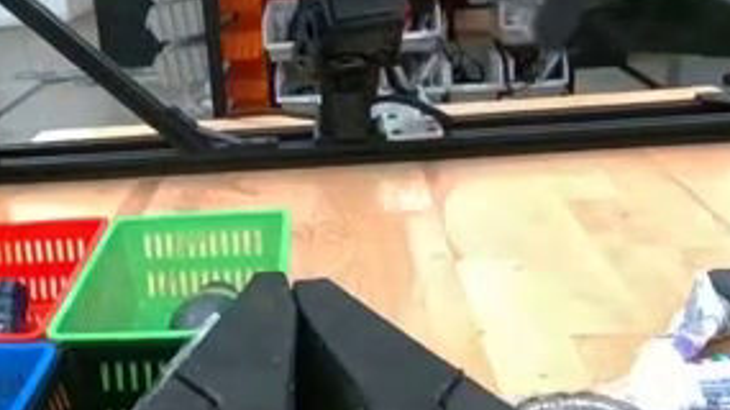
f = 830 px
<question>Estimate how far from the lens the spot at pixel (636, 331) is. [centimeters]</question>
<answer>49</answer>
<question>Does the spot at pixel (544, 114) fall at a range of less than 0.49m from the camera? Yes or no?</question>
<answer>No.</answer>
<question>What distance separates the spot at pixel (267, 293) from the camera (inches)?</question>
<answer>4</answer>
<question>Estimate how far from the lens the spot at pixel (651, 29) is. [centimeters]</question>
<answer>45</answer>
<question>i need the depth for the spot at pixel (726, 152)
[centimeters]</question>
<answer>75</answer>
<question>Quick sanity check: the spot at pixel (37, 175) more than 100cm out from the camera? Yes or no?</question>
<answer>No.</answer>
